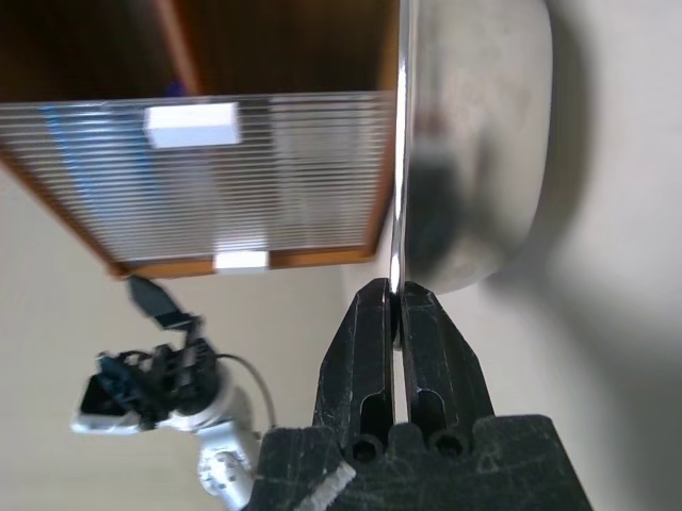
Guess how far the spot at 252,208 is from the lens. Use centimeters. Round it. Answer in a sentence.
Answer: From the viewpoint of this photo, the spot at 252,208 is 40 cm away.
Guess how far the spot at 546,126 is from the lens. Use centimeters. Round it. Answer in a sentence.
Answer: From the viewpoint of this photo, the spot at 546,126 is 11 cm away.
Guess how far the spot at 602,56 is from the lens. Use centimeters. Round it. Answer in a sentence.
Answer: From the viewpoint of this photo, the spot at 602,56 is 14 cm away.
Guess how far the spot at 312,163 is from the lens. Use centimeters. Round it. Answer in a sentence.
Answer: From the viewpoint of this photo, the spot at 312,163 is 36 cm away.
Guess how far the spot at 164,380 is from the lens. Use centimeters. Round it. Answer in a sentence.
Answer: From the viewpoint of this photo, the spot at 164,380 is 35 cm away.
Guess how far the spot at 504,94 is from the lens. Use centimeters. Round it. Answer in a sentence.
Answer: From the viewpoint of this photo, the spot at 504,94 is 11 cm away.
